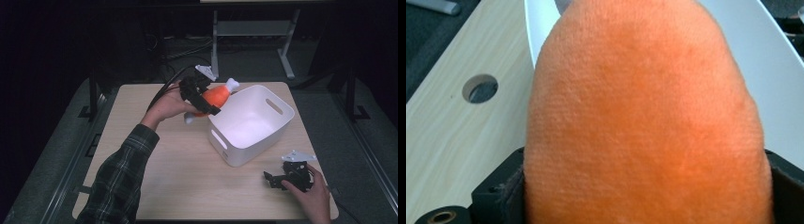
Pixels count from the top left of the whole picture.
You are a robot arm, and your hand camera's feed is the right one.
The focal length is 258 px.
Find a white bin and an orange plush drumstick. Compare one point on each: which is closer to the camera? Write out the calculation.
White bin: at (793, 101), depth ≈ 19.5 cm
Orange plush drumstick: at (645, 147), depth ≈ 6.0 cm
Depths: 6.0 < 19.5
Closer to the camera: orange plush drumstick
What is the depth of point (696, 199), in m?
0.061
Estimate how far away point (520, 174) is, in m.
0.075
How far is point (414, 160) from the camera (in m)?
0.316
